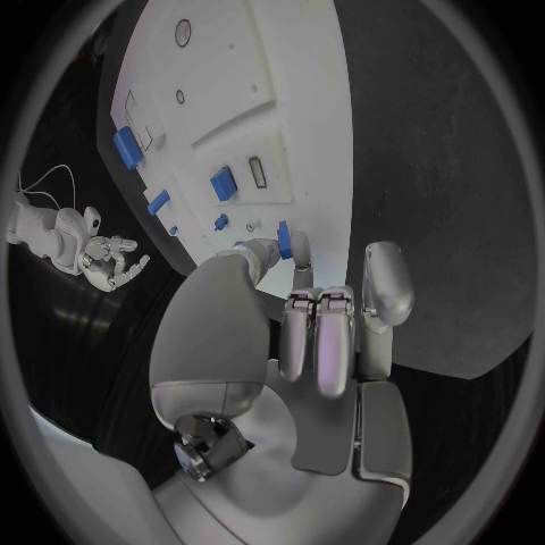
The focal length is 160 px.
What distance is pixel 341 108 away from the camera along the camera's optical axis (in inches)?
2.79

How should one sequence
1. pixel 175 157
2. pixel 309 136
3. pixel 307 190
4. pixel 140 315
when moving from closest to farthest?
pixel 309 136, pixel 307 190, pixel 175 157, pixel 140 315

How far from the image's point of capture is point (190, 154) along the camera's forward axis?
0.142m

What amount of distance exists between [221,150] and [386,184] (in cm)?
14.0

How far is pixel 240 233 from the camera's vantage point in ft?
0.686

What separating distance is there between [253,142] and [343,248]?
0.374 feet

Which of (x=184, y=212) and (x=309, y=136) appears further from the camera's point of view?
(x=184, y=212)

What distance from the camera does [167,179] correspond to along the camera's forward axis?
0.563ft

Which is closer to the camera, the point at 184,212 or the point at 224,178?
the point at 224,178

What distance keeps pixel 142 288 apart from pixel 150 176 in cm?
91.0

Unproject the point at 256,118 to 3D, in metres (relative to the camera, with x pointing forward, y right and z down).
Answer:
(0.096, -0.015, -0.096)

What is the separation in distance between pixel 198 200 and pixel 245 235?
80 mm

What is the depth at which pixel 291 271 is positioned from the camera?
0.711 feet

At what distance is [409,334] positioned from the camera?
18.9 cm

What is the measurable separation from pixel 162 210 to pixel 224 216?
148mm

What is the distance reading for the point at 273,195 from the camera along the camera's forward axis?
13.5 centimetres

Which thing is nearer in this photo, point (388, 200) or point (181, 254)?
point (388, 200)

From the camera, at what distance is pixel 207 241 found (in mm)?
265

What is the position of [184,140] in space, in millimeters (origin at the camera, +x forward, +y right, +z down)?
(130, -101, -119)

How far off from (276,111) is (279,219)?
0.087 m

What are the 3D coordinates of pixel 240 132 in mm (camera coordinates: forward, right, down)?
(109, -30, -96)

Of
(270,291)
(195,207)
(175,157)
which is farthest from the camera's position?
(270,291)

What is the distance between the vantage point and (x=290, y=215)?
0.151 m
